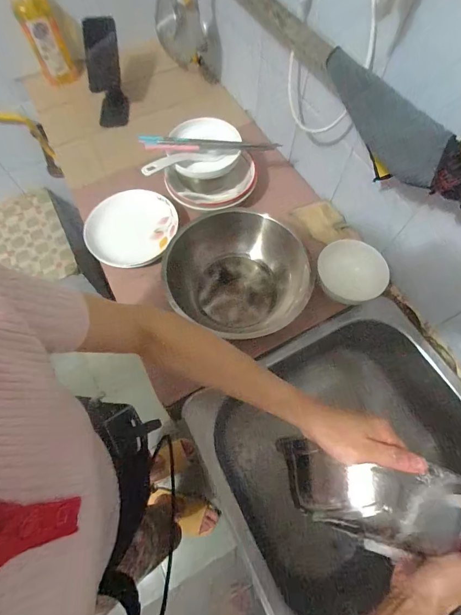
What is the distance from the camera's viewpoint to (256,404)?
37.3 centimetres

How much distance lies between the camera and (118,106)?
74.4 centimetres

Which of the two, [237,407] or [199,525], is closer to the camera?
[237,407]

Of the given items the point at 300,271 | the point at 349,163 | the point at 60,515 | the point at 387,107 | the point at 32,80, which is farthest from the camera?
the point at 32,80

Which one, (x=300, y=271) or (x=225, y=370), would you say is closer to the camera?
(x=225, y=370)

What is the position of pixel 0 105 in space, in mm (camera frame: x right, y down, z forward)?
(-612, -539, 811)

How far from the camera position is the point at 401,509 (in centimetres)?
33.7

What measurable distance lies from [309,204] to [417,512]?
52.7cm

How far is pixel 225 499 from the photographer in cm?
111.3

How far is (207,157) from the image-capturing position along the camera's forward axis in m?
0.59

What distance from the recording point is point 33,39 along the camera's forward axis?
2.421 ft

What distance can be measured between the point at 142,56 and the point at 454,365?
1.11 meters

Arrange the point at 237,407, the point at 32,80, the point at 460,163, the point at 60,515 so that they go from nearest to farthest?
the point at 60,515, the point at 460,163, the point at 237,407, the point at 32,80

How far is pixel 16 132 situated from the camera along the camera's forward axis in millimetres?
890

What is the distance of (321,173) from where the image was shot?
2.114 ft

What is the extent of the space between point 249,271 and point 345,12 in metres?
0.41

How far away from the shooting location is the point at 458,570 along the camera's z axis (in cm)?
34.3

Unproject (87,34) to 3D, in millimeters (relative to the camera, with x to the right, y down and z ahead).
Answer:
(-326, -622, 689)

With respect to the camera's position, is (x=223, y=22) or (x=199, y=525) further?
(x=199, y=525)

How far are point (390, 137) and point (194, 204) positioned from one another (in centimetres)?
35.5

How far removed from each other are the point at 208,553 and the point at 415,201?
3.743 feet

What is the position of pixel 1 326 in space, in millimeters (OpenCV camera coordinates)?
(-152, 12, 212)

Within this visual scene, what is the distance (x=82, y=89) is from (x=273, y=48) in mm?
479
